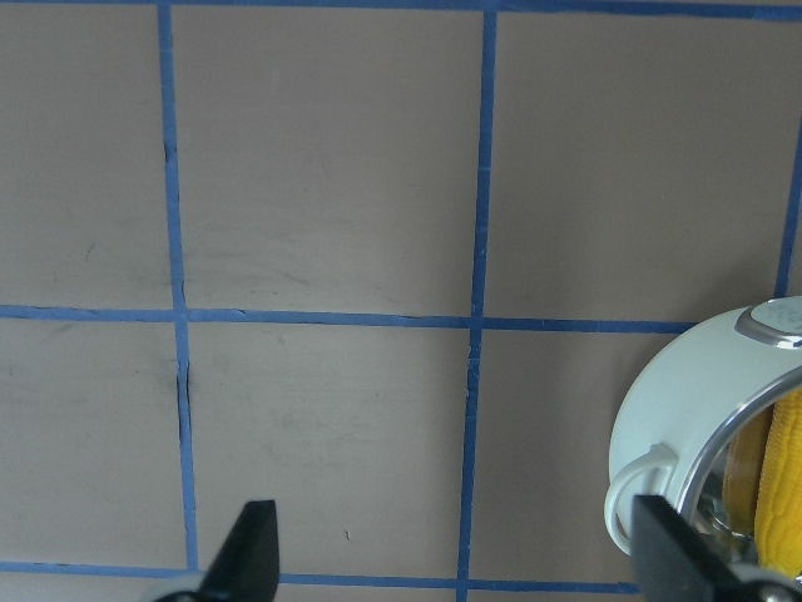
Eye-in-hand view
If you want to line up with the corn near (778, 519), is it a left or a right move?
right
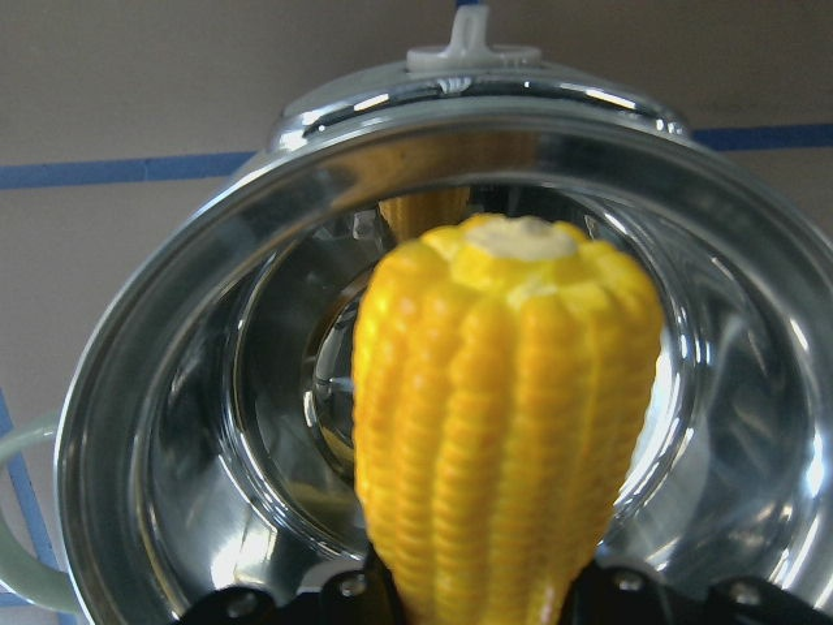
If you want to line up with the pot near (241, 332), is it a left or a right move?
left
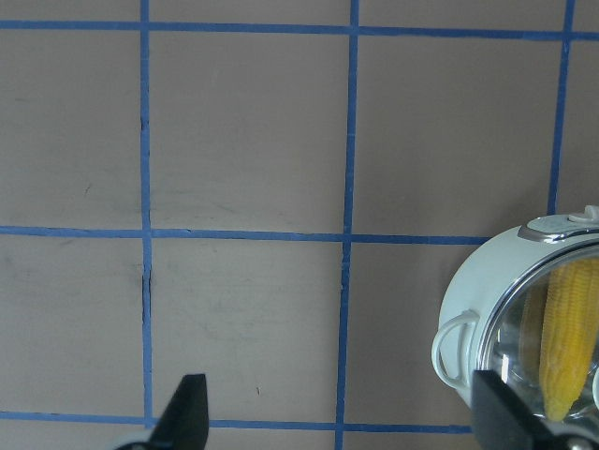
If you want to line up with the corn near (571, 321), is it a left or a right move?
right
